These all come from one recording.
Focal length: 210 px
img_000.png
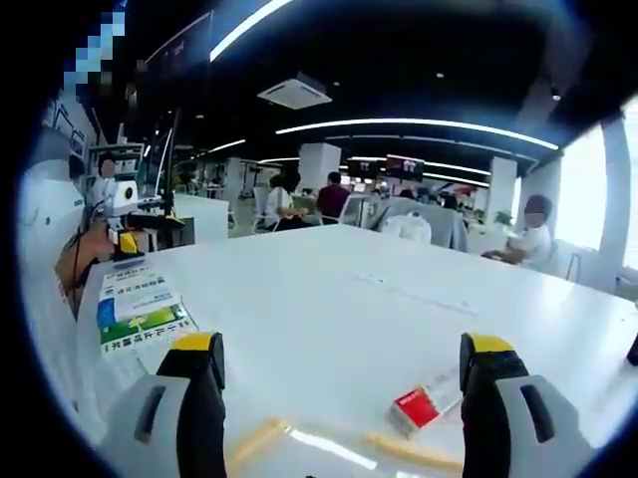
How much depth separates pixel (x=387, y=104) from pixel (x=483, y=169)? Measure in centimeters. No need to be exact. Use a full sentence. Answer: Compared with pixel (x=387, y=104), pixel (x=483, y=169) is farther from the lens by 134 cm.
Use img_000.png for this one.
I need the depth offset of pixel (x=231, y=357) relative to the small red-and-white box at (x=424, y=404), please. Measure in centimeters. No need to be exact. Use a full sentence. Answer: Compared with the small red-and-white box at (x=424, y=404), pixel (x=231, y=357) is farther from the lens by 6 cm.
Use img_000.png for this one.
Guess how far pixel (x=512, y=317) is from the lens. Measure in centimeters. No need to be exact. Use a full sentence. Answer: The estimated depth of pixel (x=512, y=317) from the camera is 32 cm.
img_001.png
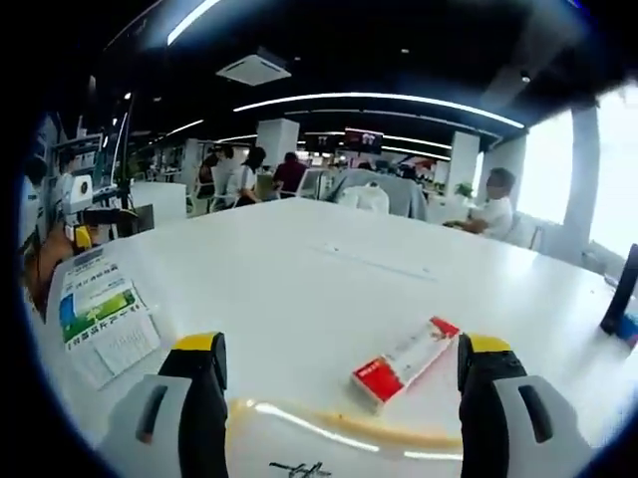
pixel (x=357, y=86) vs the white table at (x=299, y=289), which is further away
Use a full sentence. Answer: Between pixel (x=357, y=86) and the white table at (x=299, y=289), the more distant from the lens is pixel (x=357, y=86).
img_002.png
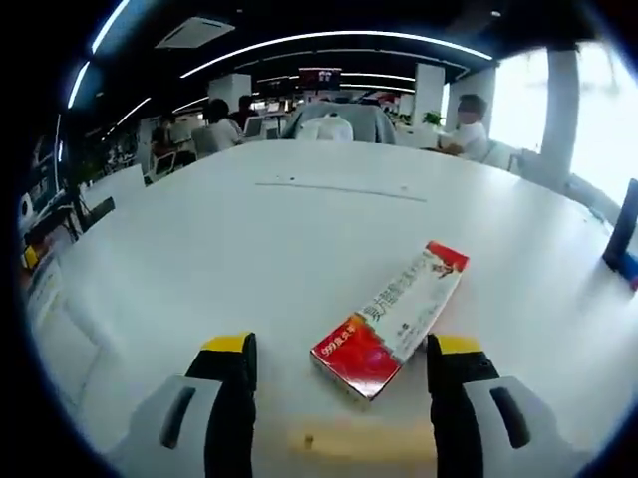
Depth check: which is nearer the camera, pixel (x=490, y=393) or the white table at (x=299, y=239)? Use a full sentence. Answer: In the depth comparison of pixel (x=490, y=393) and the white table at (x=299, y=239), the closer one is pixel (x=490, y=393).
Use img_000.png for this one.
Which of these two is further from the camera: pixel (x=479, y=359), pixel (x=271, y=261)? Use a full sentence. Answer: Looking at pixel (x=479, y=359) and pixel (x=271, y=261), the one further back is pixel (x=271, y=261).
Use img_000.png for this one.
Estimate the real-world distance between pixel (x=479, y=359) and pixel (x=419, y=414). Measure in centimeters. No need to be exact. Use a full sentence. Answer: The 3D distance between pixel (x=479, y=359) and pixel (x=419, y=414) comes to 12 cm.
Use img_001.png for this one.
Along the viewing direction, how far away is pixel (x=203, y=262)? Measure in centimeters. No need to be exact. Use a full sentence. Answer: Measured from the camera, pixel (x=203, y=262) is 34 cm away.
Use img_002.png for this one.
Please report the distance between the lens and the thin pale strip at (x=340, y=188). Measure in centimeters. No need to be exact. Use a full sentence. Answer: From the lens, the thin pale strip at (x=340, y=188) is about 34 cm away.
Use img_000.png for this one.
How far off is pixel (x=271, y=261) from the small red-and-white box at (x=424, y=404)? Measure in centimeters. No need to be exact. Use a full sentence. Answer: The distance separating the small red-and-white box at (x=424, y=404) and pixel (x=271, y=261) is roughly 47 cm.
